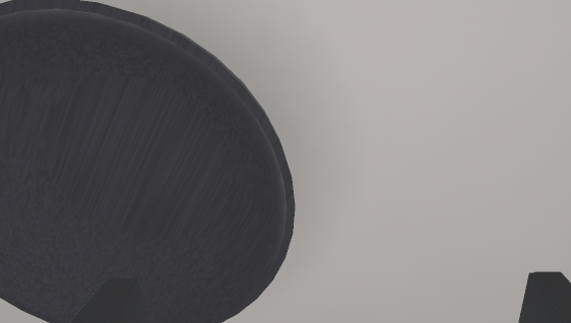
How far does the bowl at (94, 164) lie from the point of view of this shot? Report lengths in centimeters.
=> 19.3
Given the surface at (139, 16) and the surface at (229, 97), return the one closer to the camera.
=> surface at (139, 16)
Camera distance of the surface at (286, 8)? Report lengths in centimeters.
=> 16.4
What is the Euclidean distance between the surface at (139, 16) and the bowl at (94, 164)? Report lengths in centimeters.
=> 8.0
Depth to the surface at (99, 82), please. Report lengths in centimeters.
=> 17.8
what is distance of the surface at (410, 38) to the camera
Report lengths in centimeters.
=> 16.4
